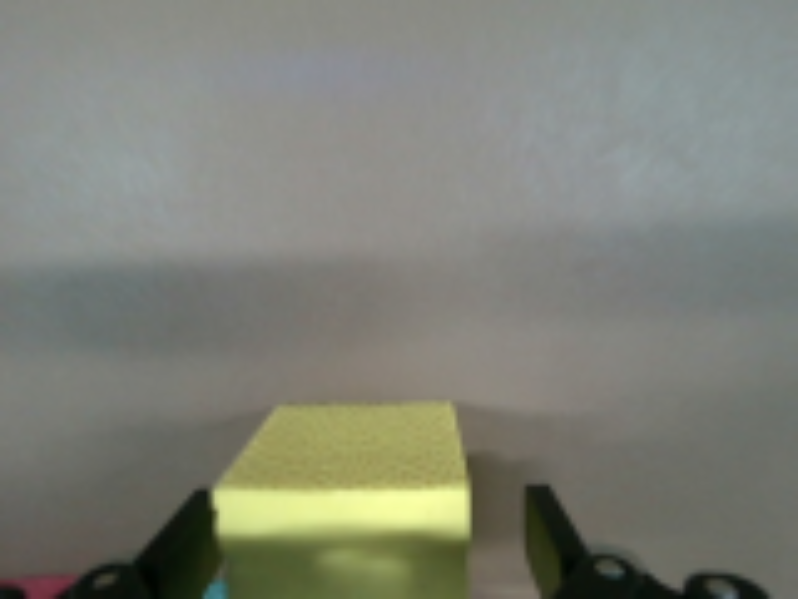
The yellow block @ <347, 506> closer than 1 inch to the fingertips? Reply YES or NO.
NO.
